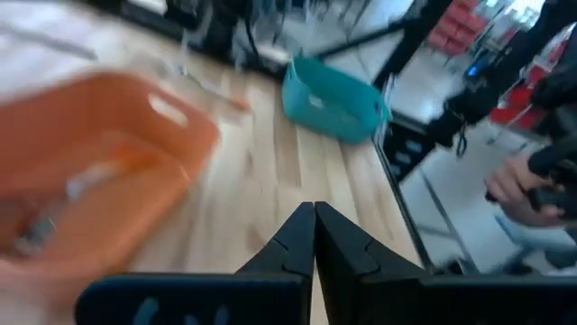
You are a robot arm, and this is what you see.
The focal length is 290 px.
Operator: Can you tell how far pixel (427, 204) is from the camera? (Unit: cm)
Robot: 209.5 centimetres from the camera.
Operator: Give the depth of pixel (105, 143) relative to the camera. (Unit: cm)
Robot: Looks like 32.3 centimetres.
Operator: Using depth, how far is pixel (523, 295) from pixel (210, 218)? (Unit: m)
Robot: Estimated: 0.309 metres.
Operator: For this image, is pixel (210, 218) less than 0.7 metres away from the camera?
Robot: yes
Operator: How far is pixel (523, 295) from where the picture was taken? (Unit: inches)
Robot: About 1.4 inches from the camera.
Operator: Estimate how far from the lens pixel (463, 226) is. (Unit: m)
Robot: Around 2.057 metres.
